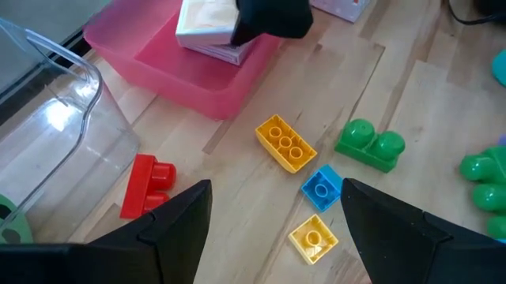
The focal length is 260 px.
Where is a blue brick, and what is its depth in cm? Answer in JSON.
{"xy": [322, 185], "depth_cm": 24.8}
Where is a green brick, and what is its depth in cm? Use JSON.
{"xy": [375, 148], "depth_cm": 26.4}
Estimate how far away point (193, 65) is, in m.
0.35
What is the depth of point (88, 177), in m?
0.28
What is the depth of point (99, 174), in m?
0.28
